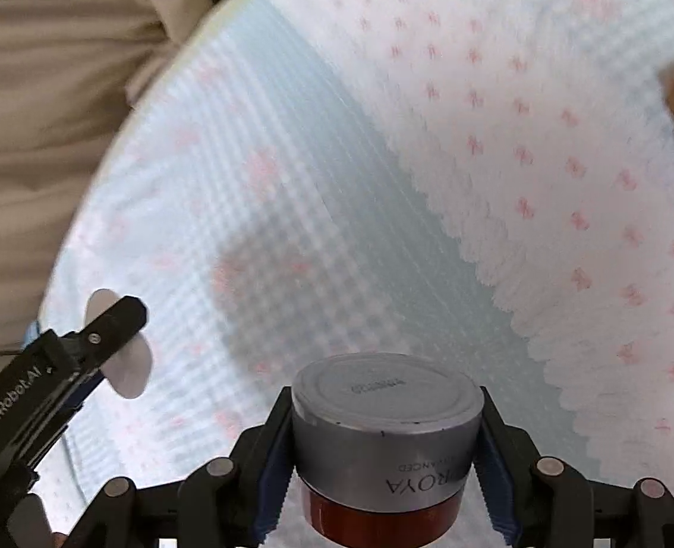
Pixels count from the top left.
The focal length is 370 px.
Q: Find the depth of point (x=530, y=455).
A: 2.8 inches.
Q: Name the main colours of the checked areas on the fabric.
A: Pale blue and white
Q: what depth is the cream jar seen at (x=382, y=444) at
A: 3.0 inches.
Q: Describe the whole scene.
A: A black gripper holds a small jar with a silver lid and a reddish-brown body above a pastel fabric. The fabric has pale blue checks, a plain blue band, scalloped edging and small pink motifs. Brown, wrinkled fabric is visible in the upper left, and part of another black device shows at the left edge.
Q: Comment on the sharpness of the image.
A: Somewhat soft, with a slightly blurry background
